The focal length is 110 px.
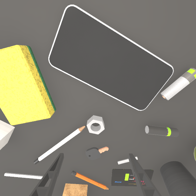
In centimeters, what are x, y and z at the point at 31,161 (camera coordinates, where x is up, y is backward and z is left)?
(-13.0, -23.1, 13.6)

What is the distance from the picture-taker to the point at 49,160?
229 mm

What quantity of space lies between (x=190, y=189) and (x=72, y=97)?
23.2cm

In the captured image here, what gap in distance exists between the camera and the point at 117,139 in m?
0.207

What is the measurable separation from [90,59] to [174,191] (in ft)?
0.810

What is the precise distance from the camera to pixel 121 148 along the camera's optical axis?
0.214 meters

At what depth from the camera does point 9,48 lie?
0.421ft

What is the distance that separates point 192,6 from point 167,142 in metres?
0.203

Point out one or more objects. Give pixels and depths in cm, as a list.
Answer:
- key (95, 152): 21.5 cm
- nut (95, 128): 19.1 cm
- sponge (23, 87): 14.5 cm
- battery (179, 84): 15.3 cm
- pencil (59, 144): 20.3 cm
- phone (107, 59): 14.7 cm

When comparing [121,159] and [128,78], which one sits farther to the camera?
[121,159]

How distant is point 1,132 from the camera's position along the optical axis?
0.585 feet

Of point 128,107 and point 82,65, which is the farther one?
point 128,107

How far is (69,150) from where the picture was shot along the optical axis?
0.219 m

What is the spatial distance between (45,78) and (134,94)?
0.131 m

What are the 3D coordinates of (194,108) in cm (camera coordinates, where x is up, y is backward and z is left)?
(-1.6, -18.1, -15.4)

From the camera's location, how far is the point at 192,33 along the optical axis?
0.142 metres

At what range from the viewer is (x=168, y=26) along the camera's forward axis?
14.0 cm

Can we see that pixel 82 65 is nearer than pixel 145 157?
Yes
